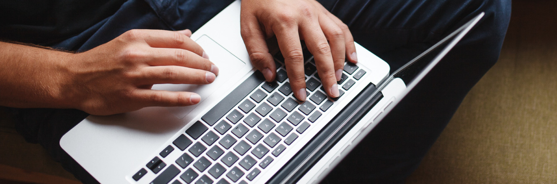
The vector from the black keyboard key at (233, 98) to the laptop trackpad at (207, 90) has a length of 0.034 meters.
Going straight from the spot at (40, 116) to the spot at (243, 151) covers 0.287 meters.
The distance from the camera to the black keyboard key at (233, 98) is 0.461 meters.
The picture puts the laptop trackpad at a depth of 0.468 meters.
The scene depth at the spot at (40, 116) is 0.514 meters.
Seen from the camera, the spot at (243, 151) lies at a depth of 0.435 meters.
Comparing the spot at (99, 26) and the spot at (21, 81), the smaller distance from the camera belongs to the spot at (21, 81).
